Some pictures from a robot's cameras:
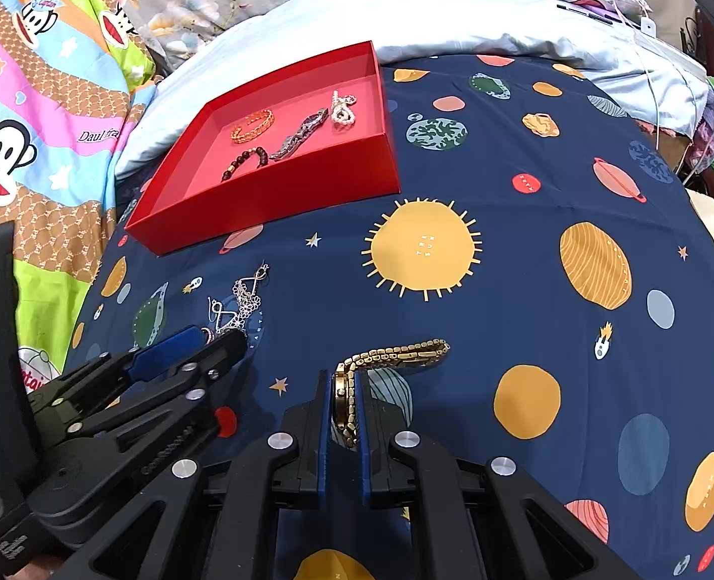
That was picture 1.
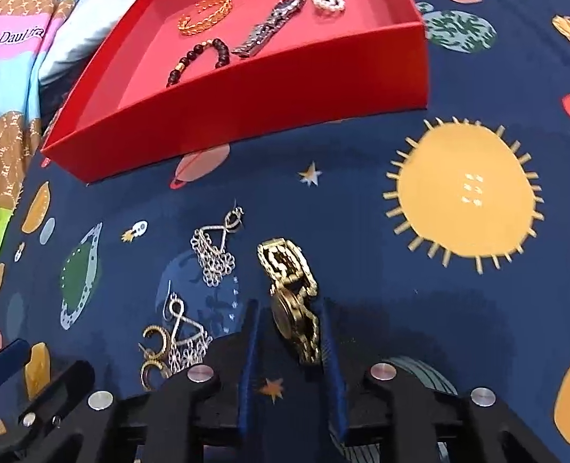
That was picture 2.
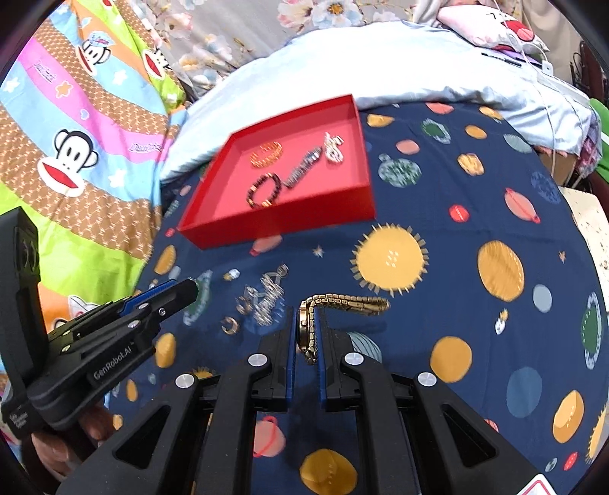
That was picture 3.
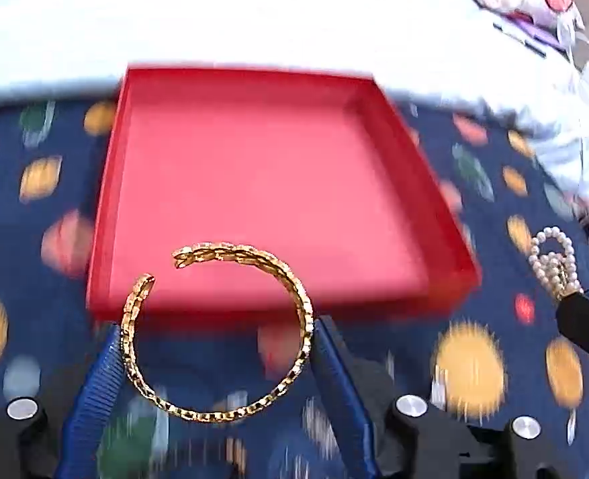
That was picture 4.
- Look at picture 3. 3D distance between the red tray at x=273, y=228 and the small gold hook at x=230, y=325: 11.5 centimetres
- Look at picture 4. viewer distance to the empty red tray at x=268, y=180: 33.7 centimetres
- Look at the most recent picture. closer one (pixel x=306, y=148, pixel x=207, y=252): Pixel x=207, y=252
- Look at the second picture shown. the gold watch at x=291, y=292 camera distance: 12.2 centimetres
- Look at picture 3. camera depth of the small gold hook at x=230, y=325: 23.4 centimetres
